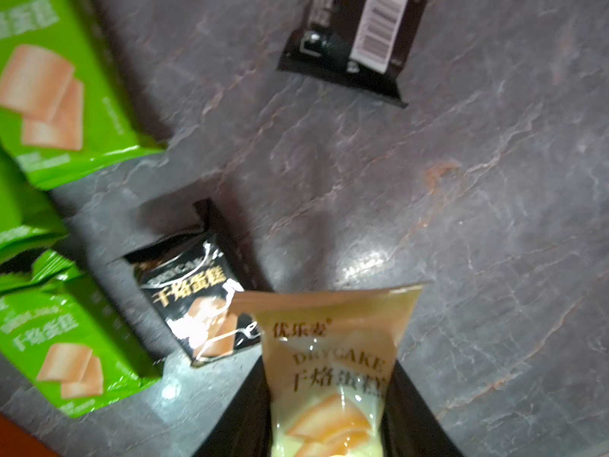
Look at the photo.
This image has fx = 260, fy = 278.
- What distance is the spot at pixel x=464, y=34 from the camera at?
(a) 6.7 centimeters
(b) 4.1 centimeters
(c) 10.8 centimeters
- c
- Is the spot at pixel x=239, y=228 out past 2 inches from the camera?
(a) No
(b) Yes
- b
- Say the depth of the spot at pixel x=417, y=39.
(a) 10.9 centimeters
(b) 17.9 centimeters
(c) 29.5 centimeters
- a
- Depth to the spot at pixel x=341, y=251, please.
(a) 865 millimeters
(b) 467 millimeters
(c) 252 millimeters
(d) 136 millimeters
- d
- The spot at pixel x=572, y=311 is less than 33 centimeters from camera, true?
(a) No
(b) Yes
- b
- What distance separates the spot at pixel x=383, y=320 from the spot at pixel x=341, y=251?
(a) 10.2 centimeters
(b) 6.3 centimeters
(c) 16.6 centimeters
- b
